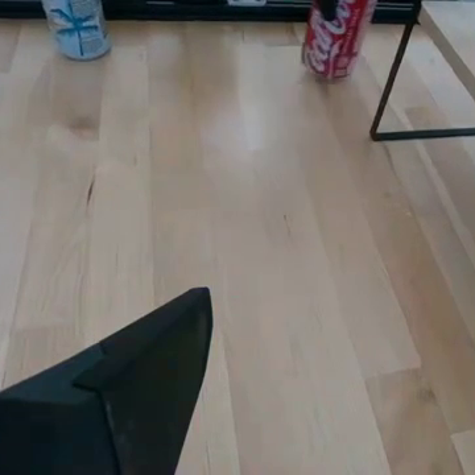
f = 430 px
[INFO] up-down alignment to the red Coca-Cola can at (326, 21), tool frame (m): up: 0.110
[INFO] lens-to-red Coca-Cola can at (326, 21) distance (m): 0.454
